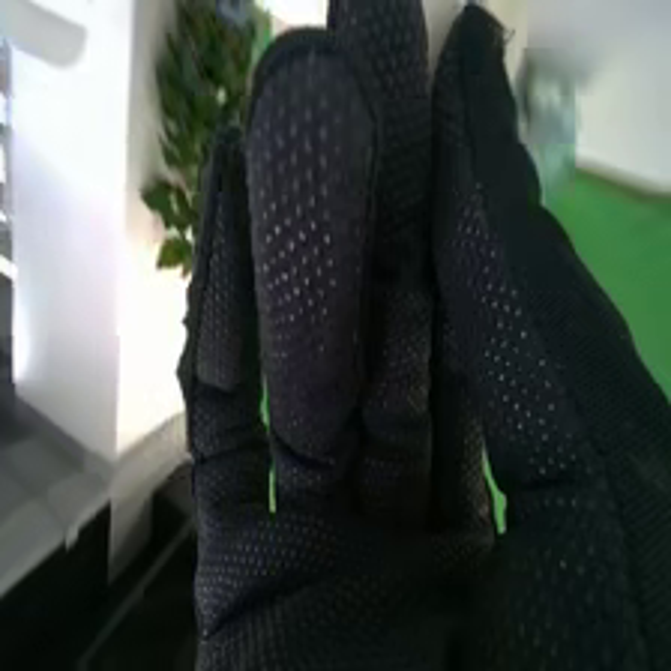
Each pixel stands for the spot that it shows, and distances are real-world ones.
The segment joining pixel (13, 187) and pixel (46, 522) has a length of 1.58 m.
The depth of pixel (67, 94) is 2.59 m.
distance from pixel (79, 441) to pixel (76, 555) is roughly 0.57 m
